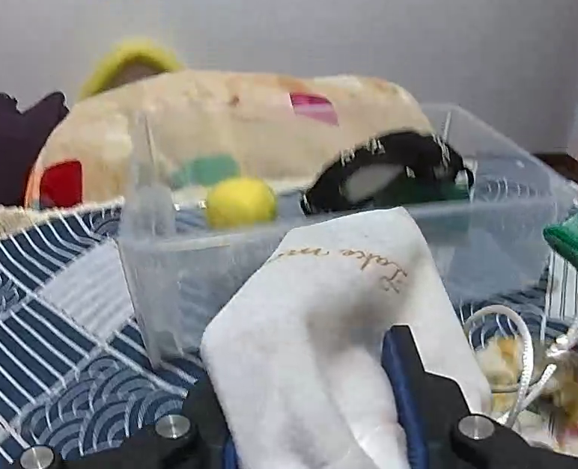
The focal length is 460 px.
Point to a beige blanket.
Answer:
(236, 123)

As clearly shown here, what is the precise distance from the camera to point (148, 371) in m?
0.221

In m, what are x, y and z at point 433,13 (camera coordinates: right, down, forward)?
(0.543, -0.853, 1.566)

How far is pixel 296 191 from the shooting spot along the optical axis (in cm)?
37.5

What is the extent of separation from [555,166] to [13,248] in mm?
2534

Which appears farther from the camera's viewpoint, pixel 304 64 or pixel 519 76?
pixel 519 76

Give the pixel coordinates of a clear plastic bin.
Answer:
(506, 235)

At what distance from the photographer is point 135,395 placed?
0.679 ft

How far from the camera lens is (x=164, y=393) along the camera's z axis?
20.9 centimetres

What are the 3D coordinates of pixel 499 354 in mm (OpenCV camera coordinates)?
(98, 57, 195)

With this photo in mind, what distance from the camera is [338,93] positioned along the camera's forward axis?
86.3 centimetres

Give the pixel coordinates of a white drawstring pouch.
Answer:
[326,340]

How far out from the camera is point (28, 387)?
0.672 ft

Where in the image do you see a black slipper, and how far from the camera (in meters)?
[386, 176], 0.278 meters

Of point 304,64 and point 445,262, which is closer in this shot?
point 445,262

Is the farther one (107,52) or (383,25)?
(383,25)

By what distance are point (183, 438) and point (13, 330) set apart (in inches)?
8.57

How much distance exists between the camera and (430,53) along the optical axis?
5.458ft

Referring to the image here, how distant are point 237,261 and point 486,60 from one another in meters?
1.917

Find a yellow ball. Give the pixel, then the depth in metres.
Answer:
(240, 202), 0.286 metres

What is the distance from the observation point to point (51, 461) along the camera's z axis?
0.221ft

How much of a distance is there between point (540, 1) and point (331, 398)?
216.6 cm
